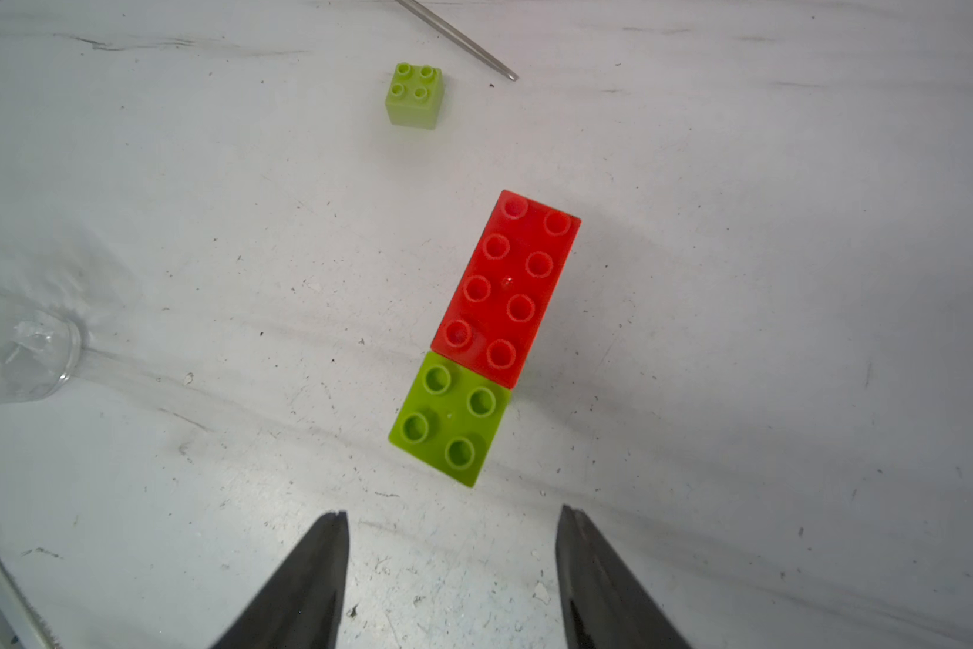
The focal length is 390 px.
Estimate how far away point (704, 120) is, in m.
0.25
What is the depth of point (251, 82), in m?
0.30
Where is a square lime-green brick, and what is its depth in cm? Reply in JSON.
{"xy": [453, 421], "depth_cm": 12.7}
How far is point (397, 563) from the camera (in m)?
0.20
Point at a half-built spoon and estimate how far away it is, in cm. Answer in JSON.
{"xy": [504, 288], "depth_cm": 13.9}
